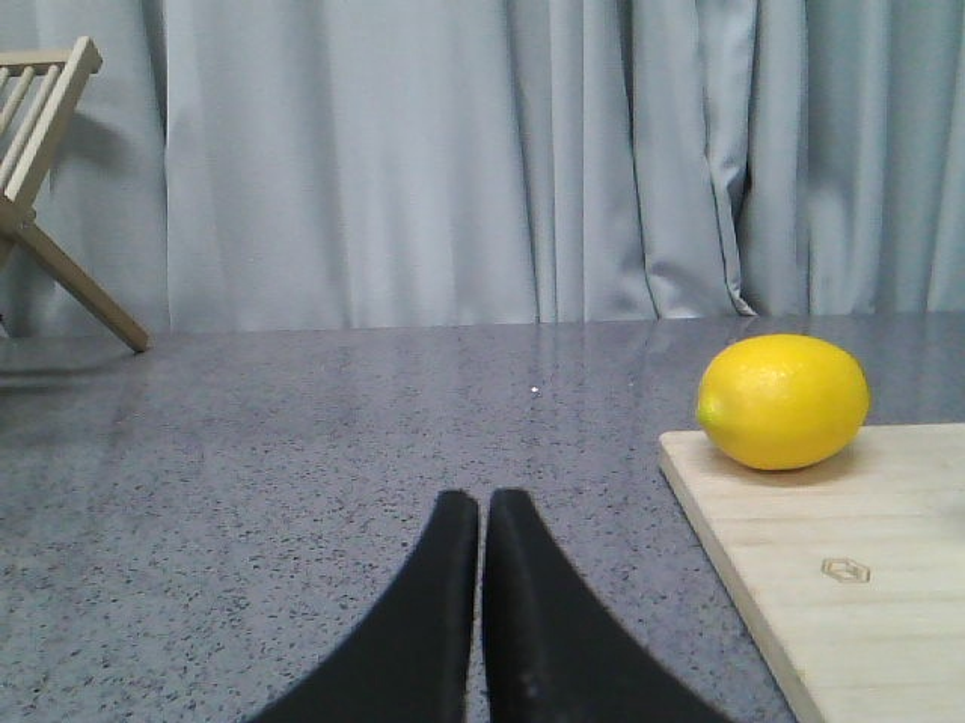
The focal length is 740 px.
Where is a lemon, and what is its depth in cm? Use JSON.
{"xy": [781, 398], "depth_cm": 33.7}
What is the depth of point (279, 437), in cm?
47.7
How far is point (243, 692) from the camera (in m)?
0.26
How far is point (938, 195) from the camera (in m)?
0.71
